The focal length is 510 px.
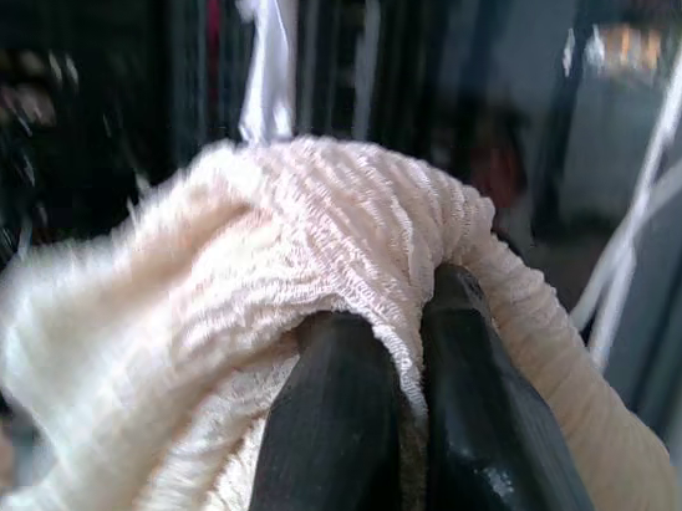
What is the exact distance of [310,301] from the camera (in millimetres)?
76

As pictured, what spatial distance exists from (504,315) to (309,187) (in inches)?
1.93

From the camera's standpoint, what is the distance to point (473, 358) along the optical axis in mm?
63

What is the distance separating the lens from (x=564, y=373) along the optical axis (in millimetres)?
100

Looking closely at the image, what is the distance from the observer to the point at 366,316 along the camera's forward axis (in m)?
0.070

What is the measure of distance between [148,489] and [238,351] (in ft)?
0.120

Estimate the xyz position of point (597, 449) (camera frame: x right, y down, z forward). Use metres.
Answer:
(0.052, 0.039, 0.100)

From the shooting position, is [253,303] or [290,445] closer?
[290,445]

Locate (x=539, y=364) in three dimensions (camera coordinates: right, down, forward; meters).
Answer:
(0.040, 0.022, 0.100)

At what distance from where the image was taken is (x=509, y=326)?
0.101 metres

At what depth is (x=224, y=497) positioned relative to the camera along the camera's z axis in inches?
3.46

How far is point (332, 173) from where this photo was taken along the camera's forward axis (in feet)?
0.273

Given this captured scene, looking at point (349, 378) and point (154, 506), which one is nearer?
point (349, 378)

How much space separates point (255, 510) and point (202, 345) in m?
0.037

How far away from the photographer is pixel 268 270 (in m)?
0.081

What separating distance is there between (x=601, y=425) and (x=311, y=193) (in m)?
0.076

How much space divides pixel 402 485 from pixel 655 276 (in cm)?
63.6

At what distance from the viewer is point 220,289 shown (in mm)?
86

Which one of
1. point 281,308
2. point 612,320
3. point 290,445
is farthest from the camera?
point 612,320

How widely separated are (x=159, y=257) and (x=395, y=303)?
56 mm

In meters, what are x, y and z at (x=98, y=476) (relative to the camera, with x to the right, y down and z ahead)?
(-0.048, 0.044, 0.099)

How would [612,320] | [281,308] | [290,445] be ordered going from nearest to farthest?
[290,445]
[281,308]
[612,320]

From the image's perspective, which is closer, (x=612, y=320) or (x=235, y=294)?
(x=235, y=294)
